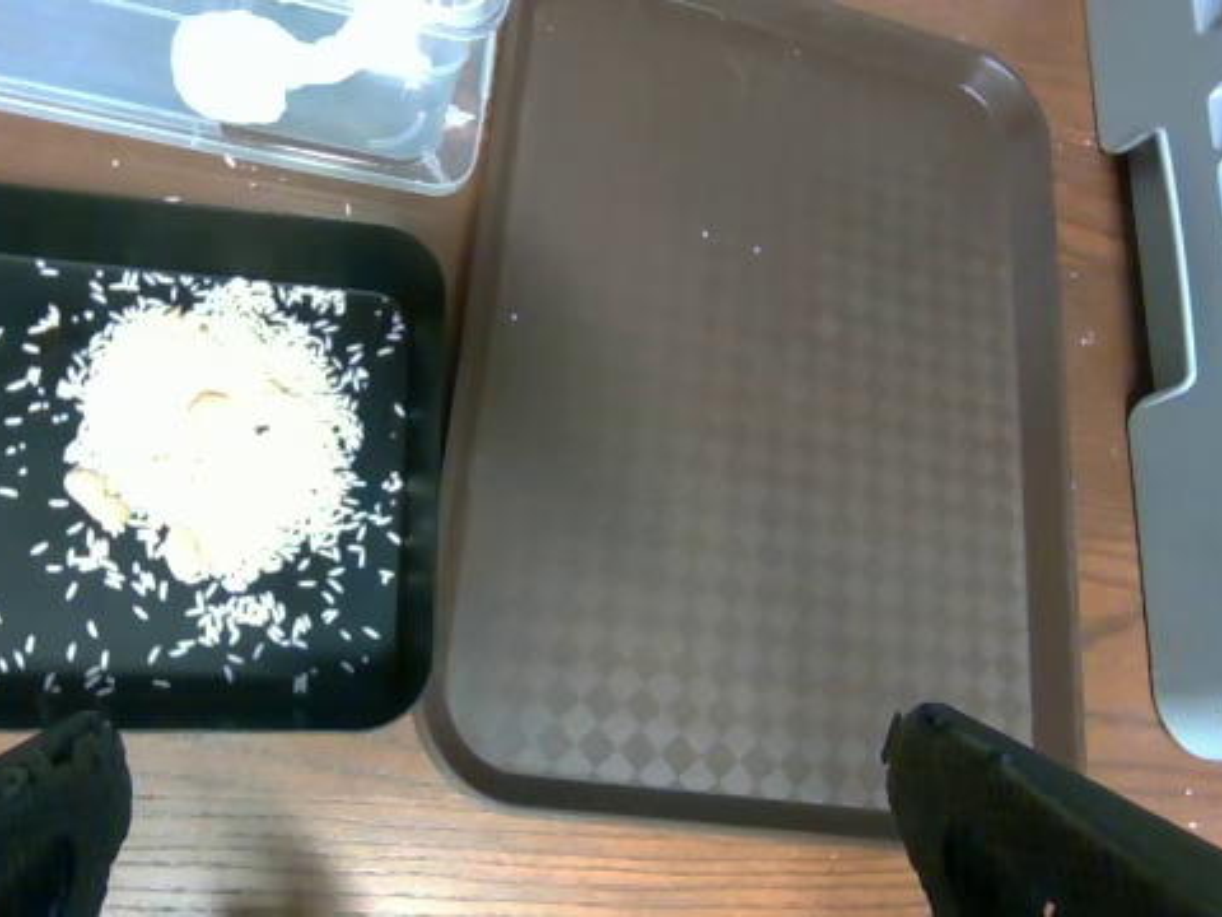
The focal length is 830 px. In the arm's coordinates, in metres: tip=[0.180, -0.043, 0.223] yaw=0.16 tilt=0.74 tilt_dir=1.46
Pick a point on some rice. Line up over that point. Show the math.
Rice: pixel (210, 434)
Spot straight below the gripper: (357, 694)
Gap right in the image ≈ -0.061 m
Gap up in the image ≈ 0.095 m
Image right, in the arm's axes = (cos(yaw), sin(yaw)) = (cos(0.16), sin(0.16)) = (0.987, 0.159)
Image up, in the arm's axes = (-sin(yaw), cos(yaw)) = (-0.159, 0.987)
Move = gap right · image right + gap up · image up = -0.061 · (0.987, 0.159) + 0.095 · (-0.159, 0.987) = (-0.075, 0.084) m
Target = tip + move = (0.180, -0.043) + (-0.075, 0.084) = (0.105, 0.041) m
Distance to move = √((-0.075)² + 0.084²) = 0.113 m
Lined up before the move (within 0.02 m)? 0.113 ≥ 0.02, so no
